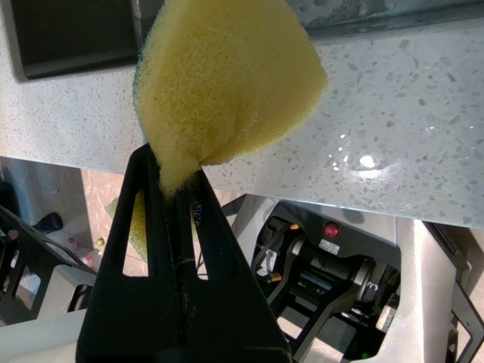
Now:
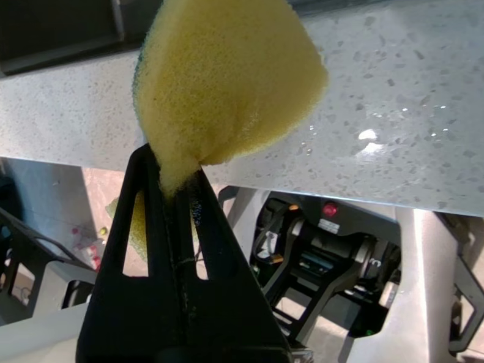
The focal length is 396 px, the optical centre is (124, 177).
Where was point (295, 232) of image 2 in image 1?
[295, 252]
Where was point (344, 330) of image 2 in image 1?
[339, 353]
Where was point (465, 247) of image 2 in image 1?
[464, 274]
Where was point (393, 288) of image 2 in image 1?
[390, 312]
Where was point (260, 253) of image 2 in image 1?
[259, 271]
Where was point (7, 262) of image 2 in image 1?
[12, 264]
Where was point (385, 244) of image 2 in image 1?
[383, 268]
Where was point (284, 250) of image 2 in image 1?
[283, 268]
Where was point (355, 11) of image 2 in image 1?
[390, 34]
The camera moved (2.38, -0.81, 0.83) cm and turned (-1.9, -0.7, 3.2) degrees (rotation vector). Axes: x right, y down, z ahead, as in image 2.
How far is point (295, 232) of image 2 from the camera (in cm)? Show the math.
In image 1: (295, 252)
Lens distortion: small
Without the rotation = (295, 252) rotated by (1.9, 0.7, -3.2) degrees = (303, 229)
Disparity in x = 303 − 295 = 8 px, too small to triangulate
Depth ≈ 99.2 cm
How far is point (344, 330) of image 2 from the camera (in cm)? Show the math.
In image 1: (339, 353)
Lens distortion: small
Without the rotation = (339, 353) rotated by (1.9, 0.7, -3.2) degrees = (351, 326)
Disparity in x = 351 − 344 = 7 px, too small to triangulate
Depth ≈ 105.2 cm
